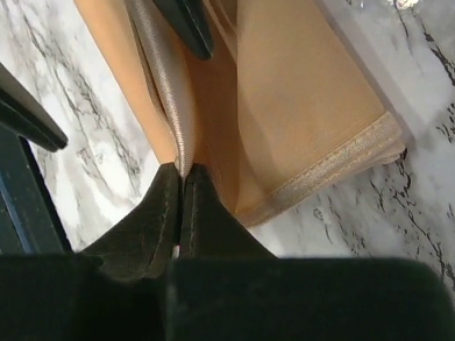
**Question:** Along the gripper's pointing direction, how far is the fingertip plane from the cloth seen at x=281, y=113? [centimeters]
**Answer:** 0.9 centimeters

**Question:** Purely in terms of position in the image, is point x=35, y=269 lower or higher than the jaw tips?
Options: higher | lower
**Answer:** lower

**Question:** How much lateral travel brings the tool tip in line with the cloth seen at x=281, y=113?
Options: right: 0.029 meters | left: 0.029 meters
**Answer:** right: 0.029 meters

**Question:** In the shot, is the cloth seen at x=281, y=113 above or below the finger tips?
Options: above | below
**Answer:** above

